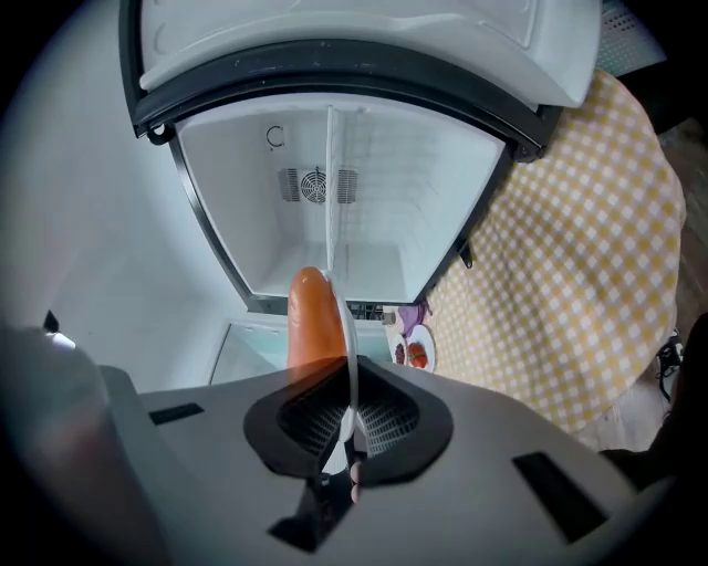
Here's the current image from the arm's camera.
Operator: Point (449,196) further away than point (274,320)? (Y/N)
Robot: N
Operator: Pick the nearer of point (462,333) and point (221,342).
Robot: point (462,333)
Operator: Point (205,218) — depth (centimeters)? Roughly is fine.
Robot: approx. 20 cm
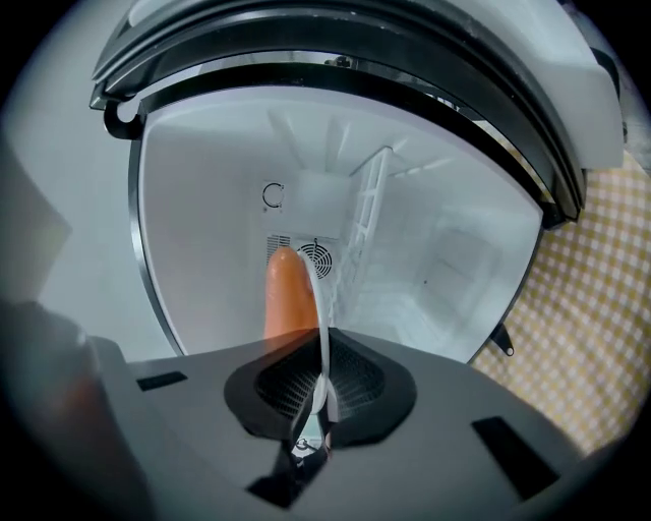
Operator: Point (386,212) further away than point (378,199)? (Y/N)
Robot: Y
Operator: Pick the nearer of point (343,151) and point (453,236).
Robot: point (343,151)
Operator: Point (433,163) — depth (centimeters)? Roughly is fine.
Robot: approx. 10 cm
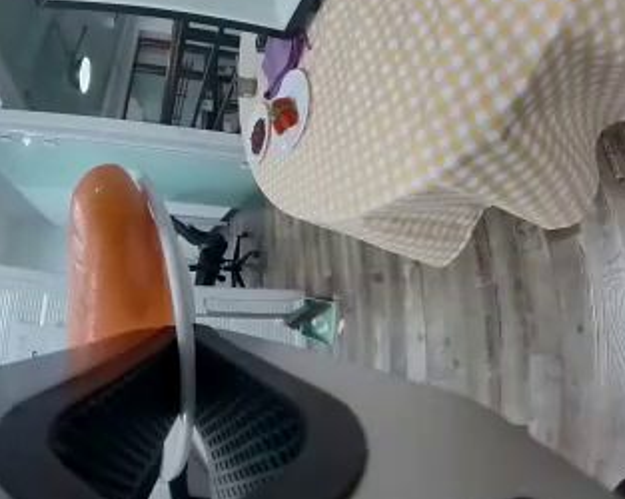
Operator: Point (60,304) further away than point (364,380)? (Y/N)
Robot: Y
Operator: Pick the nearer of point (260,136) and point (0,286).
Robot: point (260,136)
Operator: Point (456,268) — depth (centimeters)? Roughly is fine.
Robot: approx. 103 cm
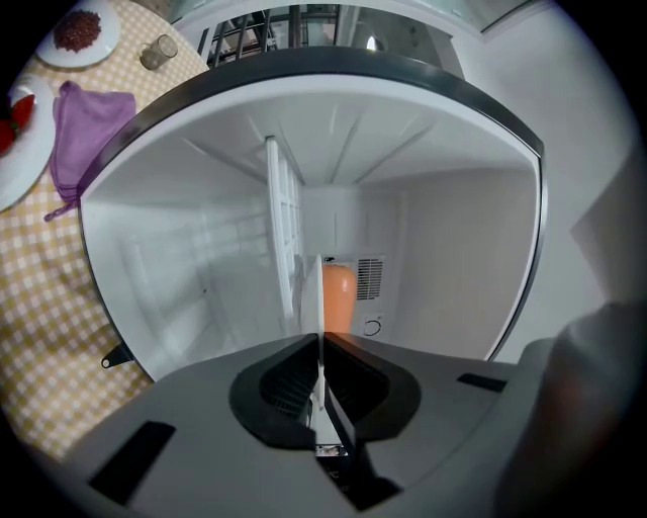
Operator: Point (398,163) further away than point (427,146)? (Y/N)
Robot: Y
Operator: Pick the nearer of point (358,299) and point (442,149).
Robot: point (442,149)
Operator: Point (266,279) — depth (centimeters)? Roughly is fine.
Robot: approx. 26 cm
